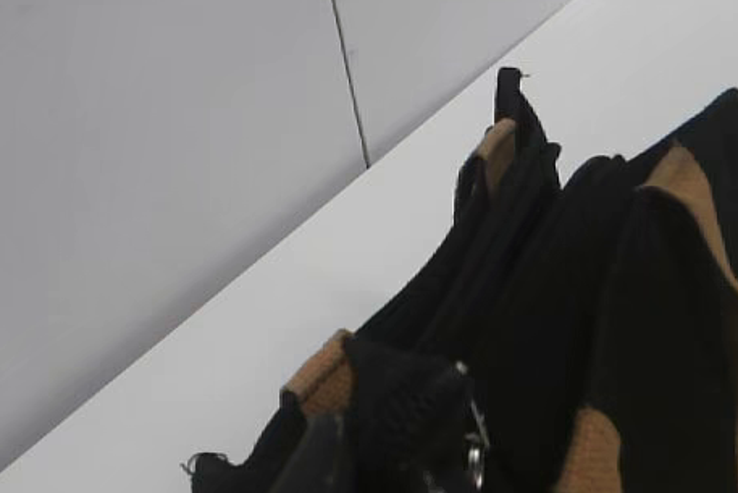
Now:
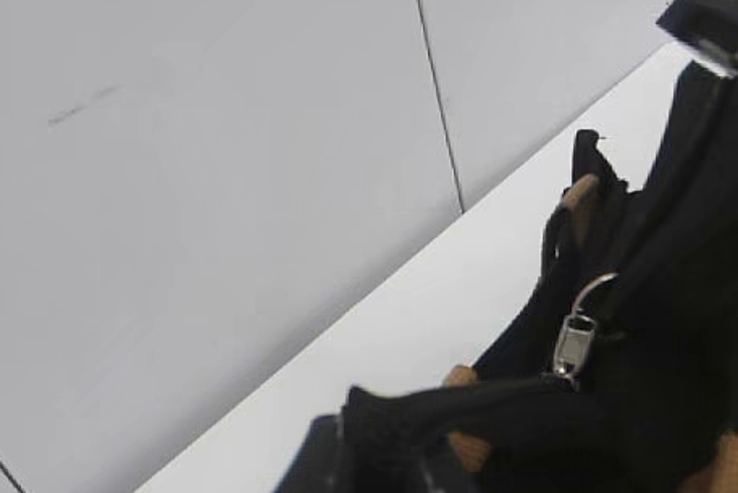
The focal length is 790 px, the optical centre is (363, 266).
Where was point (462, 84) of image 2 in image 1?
[366, 34]
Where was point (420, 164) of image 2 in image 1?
[323, 116]
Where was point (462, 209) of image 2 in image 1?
[367, 163]
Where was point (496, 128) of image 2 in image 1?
[400, 82]
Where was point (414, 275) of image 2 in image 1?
[316, 232]
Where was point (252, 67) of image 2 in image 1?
[140, 0]
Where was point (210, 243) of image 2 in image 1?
[95, 193]
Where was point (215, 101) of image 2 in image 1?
[98, 35]
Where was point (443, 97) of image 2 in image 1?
[346, 47]
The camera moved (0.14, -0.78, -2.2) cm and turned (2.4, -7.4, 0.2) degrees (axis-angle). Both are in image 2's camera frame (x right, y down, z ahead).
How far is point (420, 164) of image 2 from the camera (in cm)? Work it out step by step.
Match in image 1: (323, 116)
Lens distortion: small
Corrected for the turn = (323, 116) rotated by (-2.4, 7.4, -0.2) degrees = (425, 150)
Shift in y = 150 - 164 = -14 px
Pixels from centre = 150 - 266 = -116 px
Depth = (focal length * move down - pixels from centre * move ahead) / shift = (790 * (-0.78) - (-116) * (-2.2)) / (-14) = (-616.2 - 255.2) / (-14) = -871.4 / (-14) = 62.2 cm
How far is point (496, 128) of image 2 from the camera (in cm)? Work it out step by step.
Match in image 1: (400, 82)
Lens distortion: small
Corrected for the turn = (400, 82) rotated by (-2.4, 7.4, -0.2) degrees = (502, 114)
Shift in y = 114 - 128 = -14 px
Pixels from centre = 114 - 266 = -152 px
Depth = (focal length * move down - pixels from centre * move ahead) / shift = (790 * (-0.78) - (-152) * (-2.2)) / (-14) = (-616.2 - 334.4) / (-14) = -950.6 / (-14) = 67.9 cm
